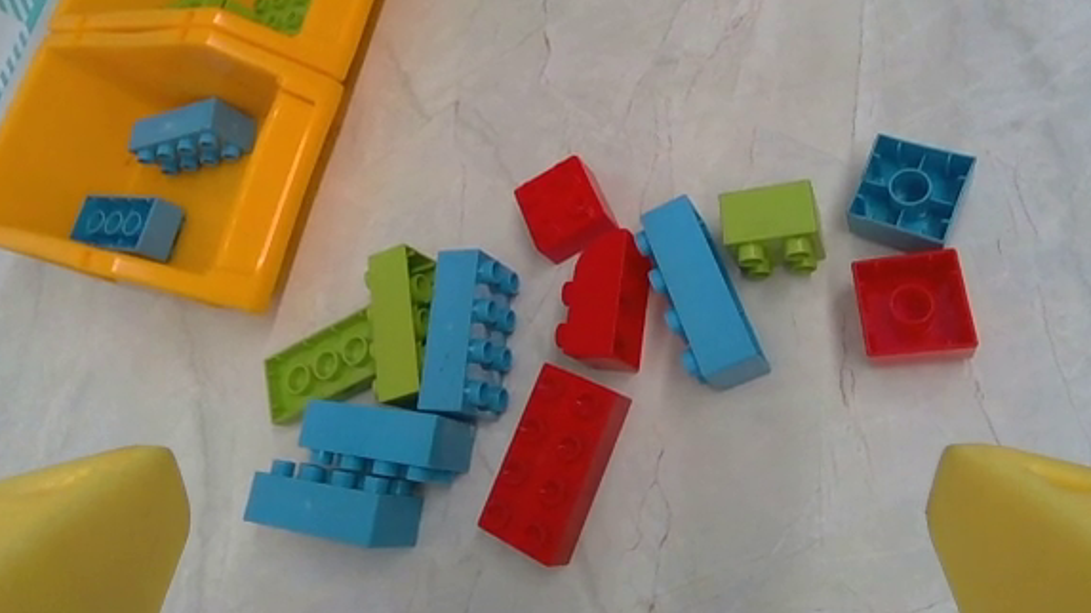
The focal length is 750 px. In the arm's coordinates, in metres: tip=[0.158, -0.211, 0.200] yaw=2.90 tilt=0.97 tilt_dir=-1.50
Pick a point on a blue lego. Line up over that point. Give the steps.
Blue lego: at (724, 355)
Where the gripper would land: (786, 529)
Error right in the image: about -0.008 m
Error up in the image: about 0.052 m
Image right, in the arm's axes = (cos(yaw), sin(yaw)) = (cos(2.90), sin(2.90)) = (-0.971, 0.239)
Image up, in the arm's axes = (-sin(yaw), cos(yaw)) = (-0.239, -0.971)
Move = error right * image right + error up * image up = -0.008 * (-0.971, 0.239) + 0.052 * (-0.239, -0.971) = (-0.005, -0.052) m
New position = tip + move = (0.158, -0.211) + (-0.005, -0.052) = (0.153, -0.263) m
Length of the move = sqrt((-0.005)^2 + (-0.052)^2) = 0.052 m
Already lined up (within 0.02 m)? 0.052 >= 0.02, so no
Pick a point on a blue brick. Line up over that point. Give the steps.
Blue brick: at (467, 364)
Where the gripper would land: (786, 529)
Error right in the image: about -0.103 m
Error up in the image: about 0.059 m
Image right, in the arm's axes = (cos(yaw), sin(yaw)) = (cos(2.90), sin(2.90)) = (-0.971, 0.239)
Image up, in the arm's axes = (-sin(yaw), cos(yaw)) = (-0.239, -0.971)
Move = error right * image right + error up * image up = -0.103 * (-0.971, 0.239) + 0.059 * (-0.239, -0.971) = (0.086, -0.082) m
New position = tip + move = (0.158, -0.211) + (0.086, -0.082) = (0.244, -0.293) m
Length of the move = sqrt(0.086^2 + (-0.082)^2) = 0.119 m
Already lined up (within 0.02 m)? 0.119 >= 0.02, so no
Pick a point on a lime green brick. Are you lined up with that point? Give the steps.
Lime green brick: at (772, 221)
Where the gripper would land: (786, 529)
Error right in the image: about 0.014 m
Error up in the image: about 0.095 m
Image right, in the arm's axes = (cos(yaw), sin(yaw)) = (cos(2.90), sin(2.90)) = (-0.971, 0.239)
Image up, in the arm's axes = (-sin(yaw), cos(yaw)) = (-0.239, -0.971)
Move = error right * image right + error up * image up = 0.014 * (-0.971, 0.239) + 0.095 * (-0.239, -0.971) = (-0.036, -0.089) m
New position = tip + move = (0.158, -0.211) + (-0.036, -0.089) = (0.122, -0.300) m
Length of the move = sqrt((-0.036)^2 + (-0.089)^2) = 0.096 m
Lined up (within 0.02 m)? 0.096 >= 0.02, so no
